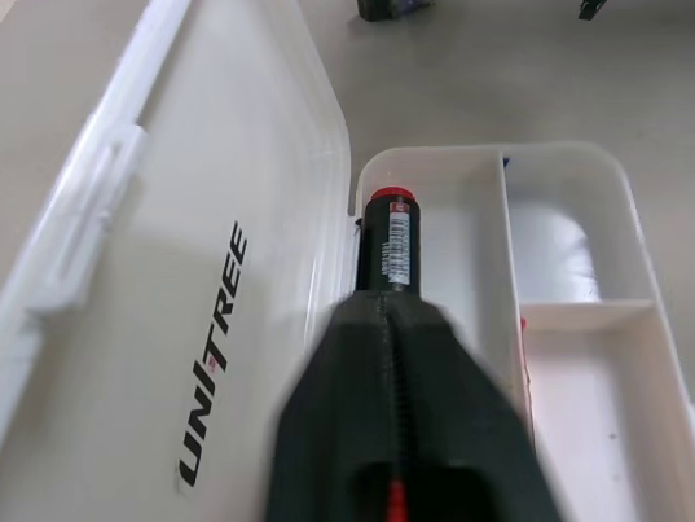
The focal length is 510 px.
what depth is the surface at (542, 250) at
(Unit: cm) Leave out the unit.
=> 18.0
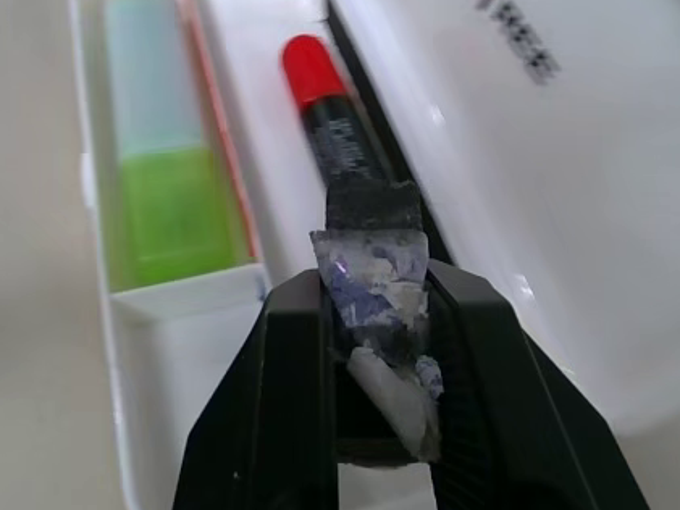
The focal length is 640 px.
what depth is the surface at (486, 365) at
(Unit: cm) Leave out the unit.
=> 6.7
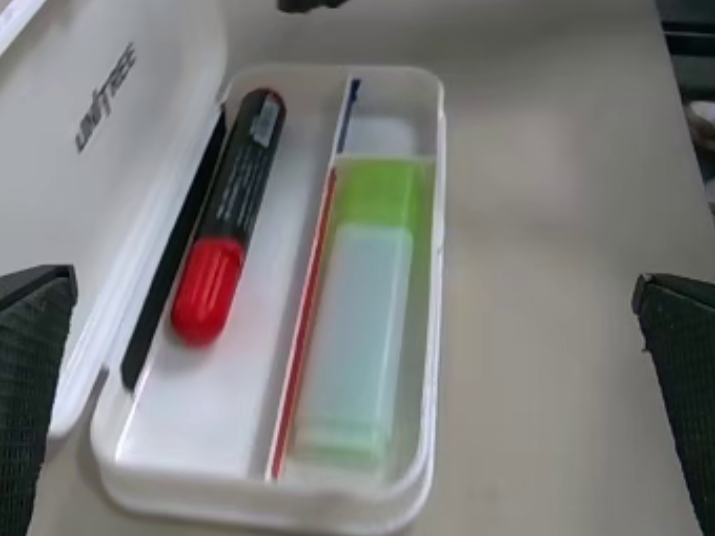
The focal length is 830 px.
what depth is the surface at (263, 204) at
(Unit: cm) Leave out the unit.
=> 29.6
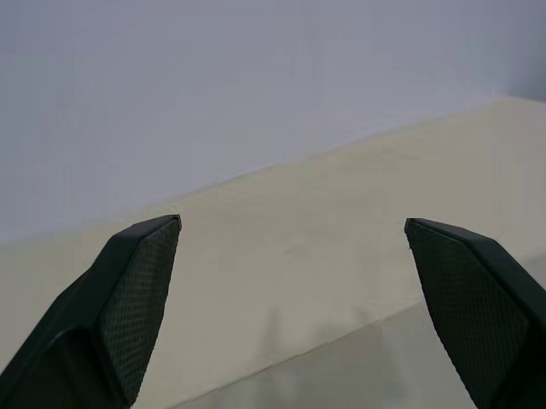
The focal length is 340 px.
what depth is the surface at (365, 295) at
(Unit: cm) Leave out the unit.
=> 36.0
